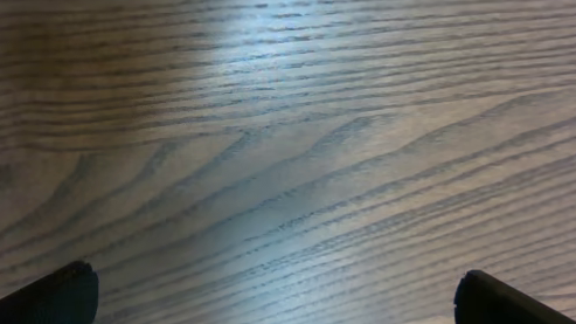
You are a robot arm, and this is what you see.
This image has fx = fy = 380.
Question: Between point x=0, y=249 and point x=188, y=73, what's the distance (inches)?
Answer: It comes to 4.1 in.

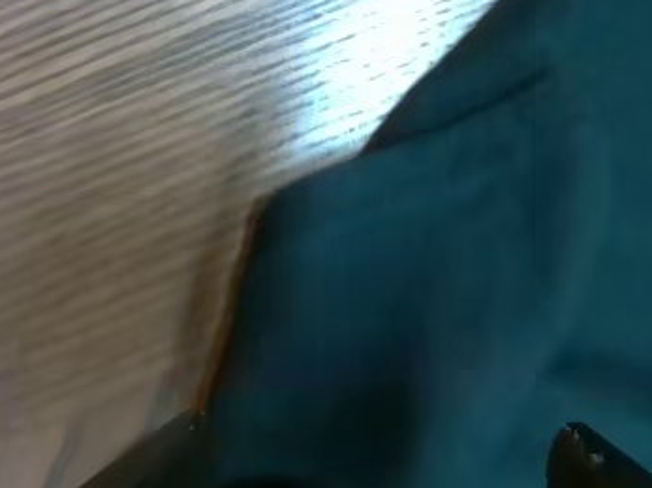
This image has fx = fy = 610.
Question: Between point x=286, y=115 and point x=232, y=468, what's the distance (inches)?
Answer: It comes to 4.3 in.

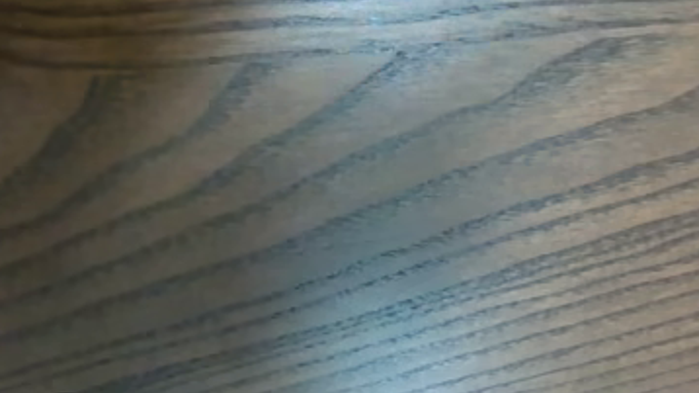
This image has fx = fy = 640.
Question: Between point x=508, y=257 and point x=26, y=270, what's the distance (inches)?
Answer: It comes to 4.6 in.

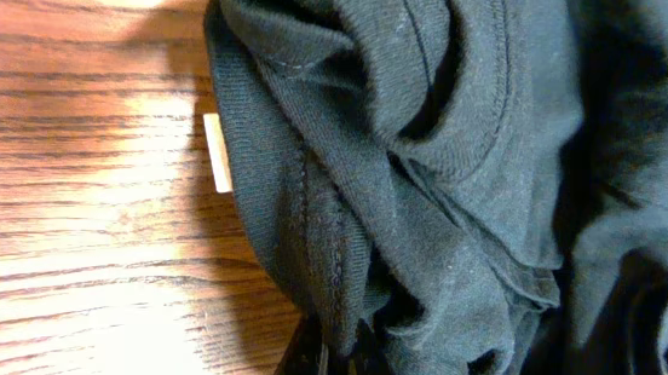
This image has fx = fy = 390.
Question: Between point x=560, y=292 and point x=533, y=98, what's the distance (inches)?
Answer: It comes to 4.0 in.

